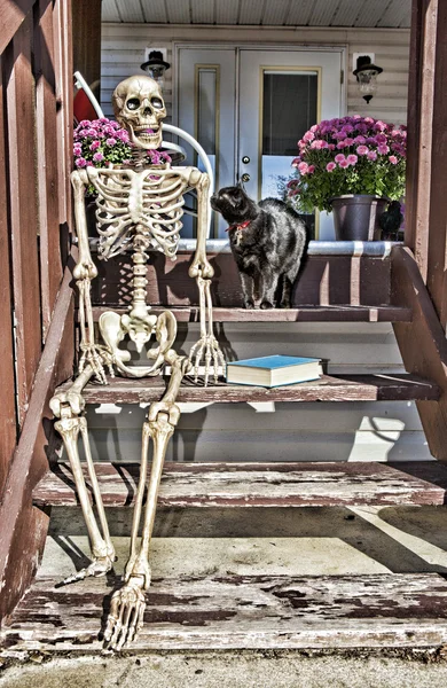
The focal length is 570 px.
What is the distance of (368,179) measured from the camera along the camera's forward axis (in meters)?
2.79

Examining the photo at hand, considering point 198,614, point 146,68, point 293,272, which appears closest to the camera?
point 198,614

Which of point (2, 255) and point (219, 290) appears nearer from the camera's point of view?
point (2, 255)

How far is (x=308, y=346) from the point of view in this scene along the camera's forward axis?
2.70 meters

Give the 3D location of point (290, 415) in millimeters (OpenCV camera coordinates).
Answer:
(322, 344, 2727)

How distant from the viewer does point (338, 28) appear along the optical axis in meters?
5.51

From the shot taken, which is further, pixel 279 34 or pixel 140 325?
pixel 279 34

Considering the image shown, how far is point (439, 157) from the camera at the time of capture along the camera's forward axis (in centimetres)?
198

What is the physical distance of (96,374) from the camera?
1.73m

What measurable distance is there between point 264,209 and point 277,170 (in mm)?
3582

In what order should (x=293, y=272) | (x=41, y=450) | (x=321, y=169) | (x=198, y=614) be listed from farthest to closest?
(x=321, y=169)
(x=293, y=272)
(x=41, y=450)
(x=198, y=614)

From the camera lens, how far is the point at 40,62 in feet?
5.94

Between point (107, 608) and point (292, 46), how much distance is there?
18.2ft

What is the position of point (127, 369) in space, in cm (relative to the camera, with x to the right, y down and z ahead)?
(-31, 8, 185)

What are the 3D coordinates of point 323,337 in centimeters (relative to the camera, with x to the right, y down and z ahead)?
(48, -3, 270)

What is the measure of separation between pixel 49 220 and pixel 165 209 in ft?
1.36

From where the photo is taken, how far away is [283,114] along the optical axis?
5.55m

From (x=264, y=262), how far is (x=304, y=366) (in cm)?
49

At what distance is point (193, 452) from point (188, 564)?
3.00 ft

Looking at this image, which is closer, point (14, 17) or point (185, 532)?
point (14, 17)

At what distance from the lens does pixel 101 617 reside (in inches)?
50.7

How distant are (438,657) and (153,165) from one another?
1.52 metres

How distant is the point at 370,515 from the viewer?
2271mm
